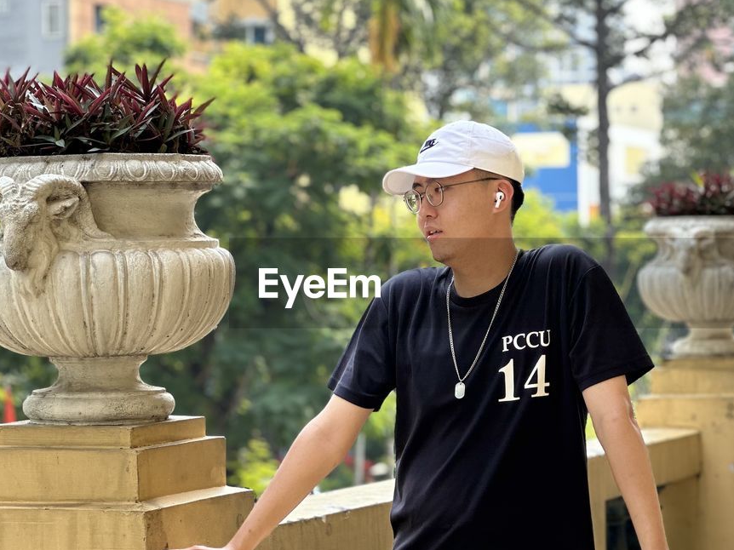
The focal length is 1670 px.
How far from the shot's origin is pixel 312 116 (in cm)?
3102

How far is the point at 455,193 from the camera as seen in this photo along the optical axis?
10.4 feet

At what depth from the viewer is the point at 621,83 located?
4255 cm

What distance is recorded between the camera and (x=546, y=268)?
10.3 feet

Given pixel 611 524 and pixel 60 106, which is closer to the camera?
pixel 60 106

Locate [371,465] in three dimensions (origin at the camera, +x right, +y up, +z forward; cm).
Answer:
(11, -436, 3823)

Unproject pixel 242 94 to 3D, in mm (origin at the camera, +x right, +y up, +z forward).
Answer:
(-2411, 3498, 32307)

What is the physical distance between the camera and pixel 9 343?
3.13 meters

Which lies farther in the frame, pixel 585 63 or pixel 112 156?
pixel 585 63

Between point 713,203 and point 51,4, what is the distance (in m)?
37.2

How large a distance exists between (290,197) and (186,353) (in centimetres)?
390

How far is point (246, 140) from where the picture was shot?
101ft

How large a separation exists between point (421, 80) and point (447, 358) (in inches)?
1578

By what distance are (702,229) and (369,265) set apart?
21201mm

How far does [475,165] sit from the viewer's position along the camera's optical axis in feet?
10.3

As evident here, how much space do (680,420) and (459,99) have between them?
38.0 meters

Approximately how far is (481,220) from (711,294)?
3.44 m

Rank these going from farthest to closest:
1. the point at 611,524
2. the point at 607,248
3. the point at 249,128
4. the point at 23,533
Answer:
the point at 607,248
the point at 249,128
the point at 611,524
the point at 23,533

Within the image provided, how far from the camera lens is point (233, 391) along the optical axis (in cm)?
3210

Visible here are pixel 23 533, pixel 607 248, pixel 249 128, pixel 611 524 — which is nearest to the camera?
pixel 23 533

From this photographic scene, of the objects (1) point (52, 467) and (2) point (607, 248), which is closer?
(1) point (52, 467)

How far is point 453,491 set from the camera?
3.14 m

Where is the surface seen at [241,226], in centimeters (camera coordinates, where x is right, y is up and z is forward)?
(-232, 89, 3086)
